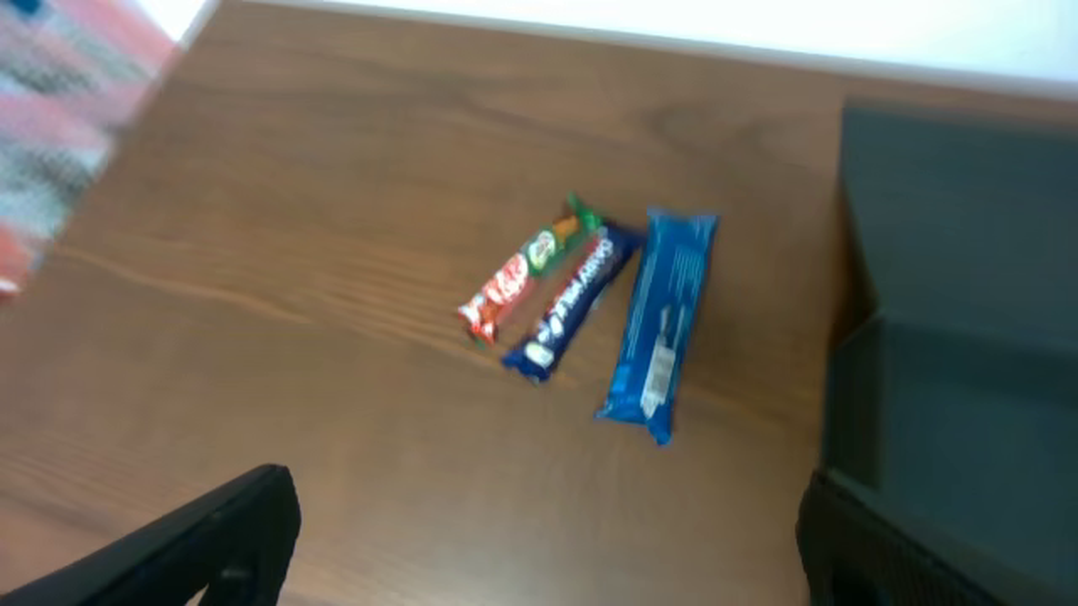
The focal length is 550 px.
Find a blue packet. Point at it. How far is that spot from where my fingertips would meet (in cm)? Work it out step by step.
Where the fingertips would meet: at (537, 496), depth ≈ 9.5 cm
Blue packet: at (671, 276), depth ≈ 38.9 cm
Forward = object depth - fingertip depth = 38.9 - 9.5 = 29.4 cm
Right of the fingertips ≈ 9.2 cm
Down from the fingertips ≈ -5.2 cm
Straight-line distance = √(forward² + right² + down²) = √(29.4² + 9.2² + (-5.2)²) = 31.2 cm
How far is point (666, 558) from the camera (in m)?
0.355
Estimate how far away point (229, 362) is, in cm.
43.9
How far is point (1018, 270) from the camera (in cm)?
35.4
